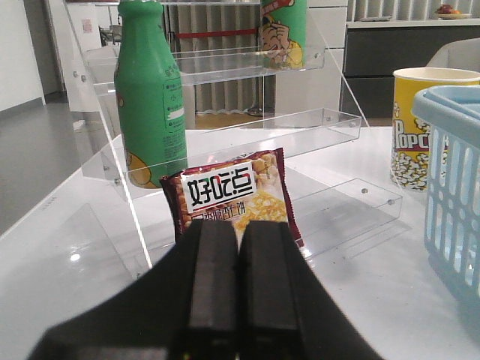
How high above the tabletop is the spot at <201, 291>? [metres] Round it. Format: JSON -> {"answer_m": 0.21}
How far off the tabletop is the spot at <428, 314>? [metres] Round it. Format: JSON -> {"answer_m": 0.00}
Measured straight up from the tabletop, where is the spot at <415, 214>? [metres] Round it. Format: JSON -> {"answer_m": 0.00}
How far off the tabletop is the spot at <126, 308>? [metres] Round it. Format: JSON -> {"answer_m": 0.21}
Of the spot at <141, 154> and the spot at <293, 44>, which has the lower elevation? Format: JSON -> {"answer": "spot at <141, 154>"}
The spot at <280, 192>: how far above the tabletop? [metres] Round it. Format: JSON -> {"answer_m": 0.09}
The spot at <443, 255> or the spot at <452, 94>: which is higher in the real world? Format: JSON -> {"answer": "spot at <452, 94>"}
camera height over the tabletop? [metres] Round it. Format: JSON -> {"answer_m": 0.26}
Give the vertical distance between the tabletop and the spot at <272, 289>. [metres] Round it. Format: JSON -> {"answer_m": 0.21}
